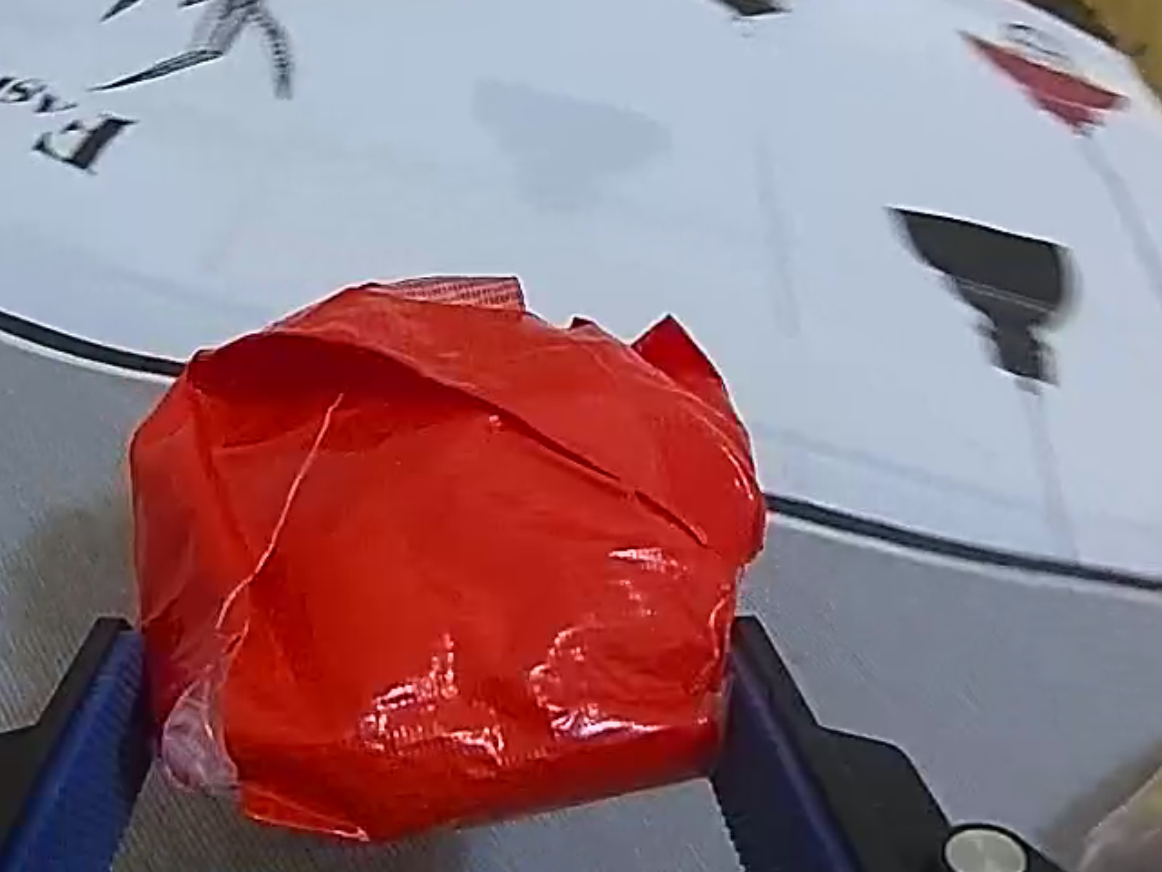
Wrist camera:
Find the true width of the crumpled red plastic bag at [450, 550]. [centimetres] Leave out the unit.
7.2
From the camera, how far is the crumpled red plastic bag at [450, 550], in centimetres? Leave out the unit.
11.0
